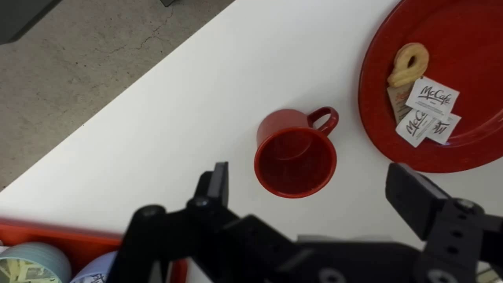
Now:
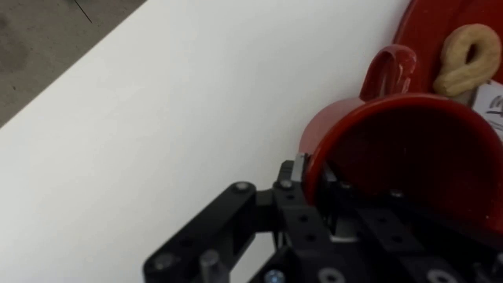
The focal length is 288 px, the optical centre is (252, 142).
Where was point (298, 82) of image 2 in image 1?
[306, 74]
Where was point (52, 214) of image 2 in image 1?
[141, 158]
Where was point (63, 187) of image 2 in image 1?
[149, 141]
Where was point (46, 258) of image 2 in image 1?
[136, 186]
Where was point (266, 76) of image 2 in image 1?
[285, 71]
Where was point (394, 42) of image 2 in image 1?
[366, 53]
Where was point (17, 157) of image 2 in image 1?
[117, 121]
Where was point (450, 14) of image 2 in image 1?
[401, 36]
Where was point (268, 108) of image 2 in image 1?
[286, 91]
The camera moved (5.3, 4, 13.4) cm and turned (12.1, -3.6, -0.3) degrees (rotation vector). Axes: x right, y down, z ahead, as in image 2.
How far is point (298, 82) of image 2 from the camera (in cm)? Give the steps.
Match in image 1: (306, 74)
Lens distortion: small
Corrected for the turn = (306, 74) rotated by (-12.1, 3.6, 0.3) degrees = (324, 136)
Shift in y = 136 - 82 = 54 px
Pixels from centre = 136 - 142 = -6 px
Depth = (focal length × move down - pixels from centre × move ahead) / shift = (288 × 4 - (-6) × 13.4) / 54 = (1152 - (-80.4)) / 54 = 1232.4 / 54 = 22.8 cm
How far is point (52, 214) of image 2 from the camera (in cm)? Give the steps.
Match in image 1: (141, 158)
Lens distortion: small
Corrected for the turn = (141, 158) rotated by (-12.1, 3.6, 0.3) degrees = (158, 219)
Shift in x = 158 - 52 = 106 px
Pixels from centre = 158 - 252 = -94 px
Depth = (focal length × move right - pixels from centre × move ahead) / shift = (288 × 5.3 - (-94) × 13.4) / 106 = (1526.4 - (-1259.6)) / 106 = 2786 / 106 = 26.3 cm
